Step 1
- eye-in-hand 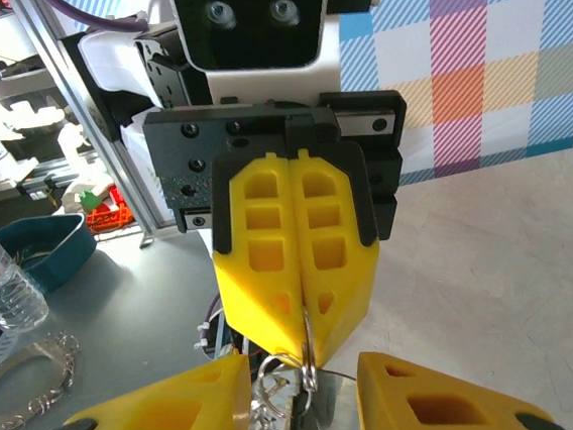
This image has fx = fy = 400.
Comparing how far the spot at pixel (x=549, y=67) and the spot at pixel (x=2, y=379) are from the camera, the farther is the spot at pixel (x=549, y=67).
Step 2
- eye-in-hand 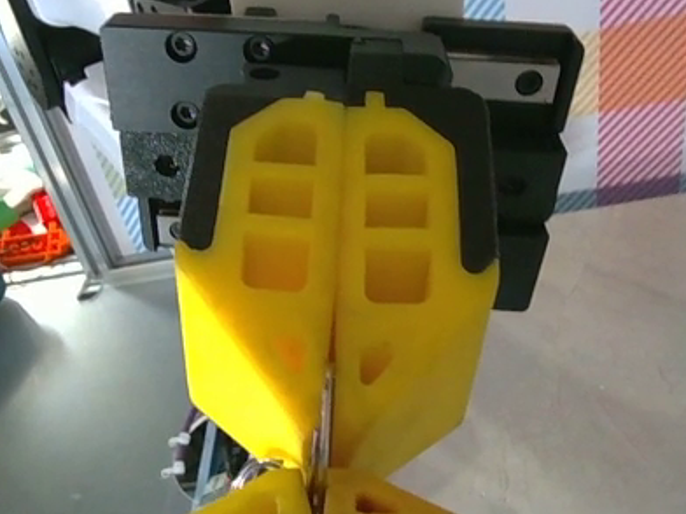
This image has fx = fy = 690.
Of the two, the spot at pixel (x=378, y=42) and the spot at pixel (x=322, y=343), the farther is the spot at pixel (x=378, y=42).
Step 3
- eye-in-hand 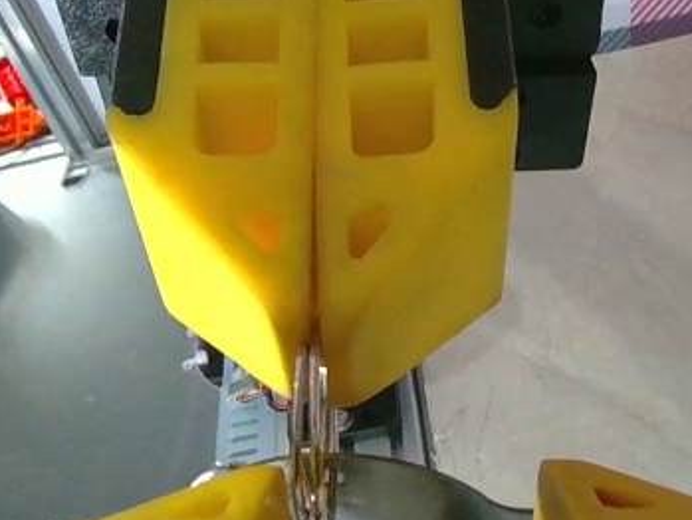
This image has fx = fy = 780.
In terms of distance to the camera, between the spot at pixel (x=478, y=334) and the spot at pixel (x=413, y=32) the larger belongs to the spot at pixel (x=478, y=334).
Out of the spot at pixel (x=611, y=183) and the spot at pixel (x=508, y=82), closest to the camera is the spot at pixel (x=508, y=82).
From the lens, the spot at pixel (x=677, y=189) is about 56 centimeters away.
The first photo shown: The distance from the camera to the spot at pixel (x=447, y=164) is 75 centimeters.
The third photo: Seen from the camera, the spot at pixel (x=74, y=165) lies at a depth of 78 centimeters.
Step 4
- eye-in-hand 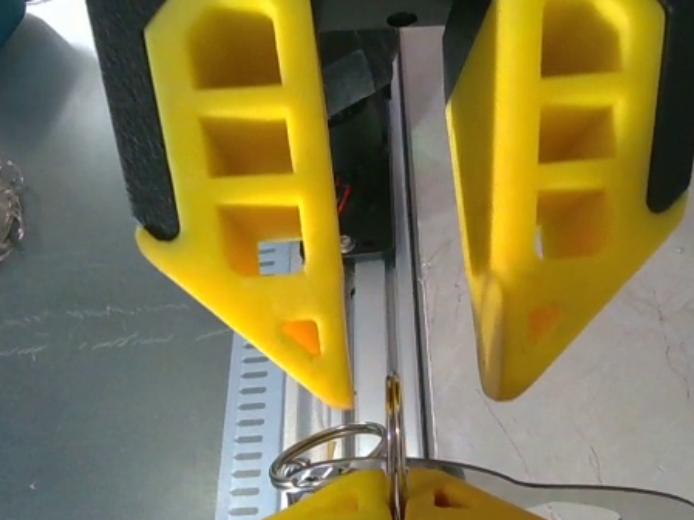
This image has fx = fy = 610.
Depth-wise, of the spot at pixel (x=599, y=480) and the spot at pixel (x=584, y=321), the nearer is the spot at pixel (x=584, y=321).
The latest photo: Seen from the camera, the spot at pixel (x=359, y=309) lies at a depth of 42 centimeters.
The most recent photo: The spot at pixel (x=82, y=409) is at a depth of 43 centimeters.
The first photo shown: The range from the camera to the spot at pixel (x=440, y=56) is 64 centimeters.
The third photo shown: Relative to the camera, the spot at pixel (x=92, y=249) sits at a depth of 68 centimeters.
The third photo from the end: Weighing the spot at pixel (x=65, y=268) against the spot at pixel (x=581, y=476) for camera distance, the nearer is the spot at pixel (x=581, y=476).
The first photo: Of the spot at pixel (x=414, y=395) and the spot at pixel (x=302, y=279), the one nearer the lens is the spot at pixel (x=414, y=395).
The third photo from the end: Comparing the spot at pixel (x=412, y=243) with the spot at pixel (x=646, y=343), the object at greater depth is the spot at pixel (x=646, y=343).
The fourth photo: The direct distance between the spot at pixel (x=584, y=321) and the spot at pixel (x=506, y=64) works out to 4 centimeters.
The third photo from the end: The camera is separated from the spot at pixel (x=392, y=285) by 11 centimeters.
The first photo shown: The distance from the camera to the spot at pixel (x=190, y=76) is 24 centimeters.
